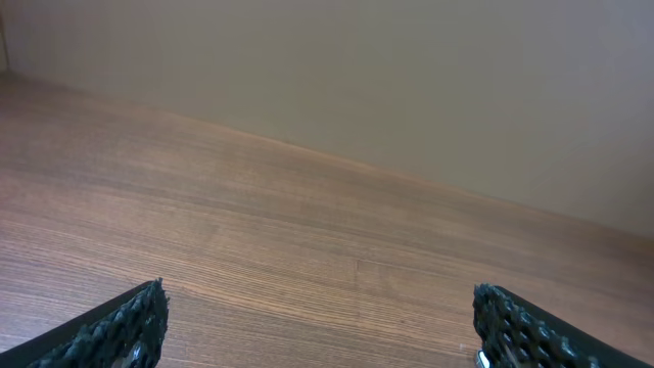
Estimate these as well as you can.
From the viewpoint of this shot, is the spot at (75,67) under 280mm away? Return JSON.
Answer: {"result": false}
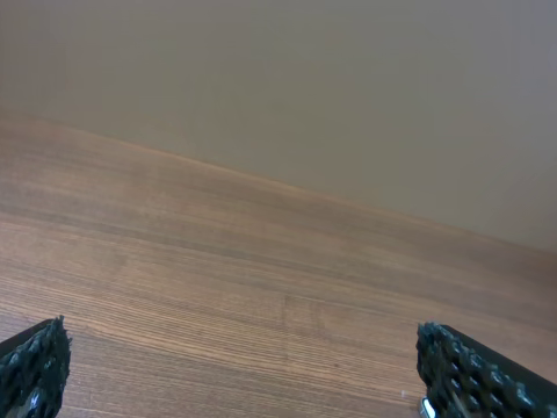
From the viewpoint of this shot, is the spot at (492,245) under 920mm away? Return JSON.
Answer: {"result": true}
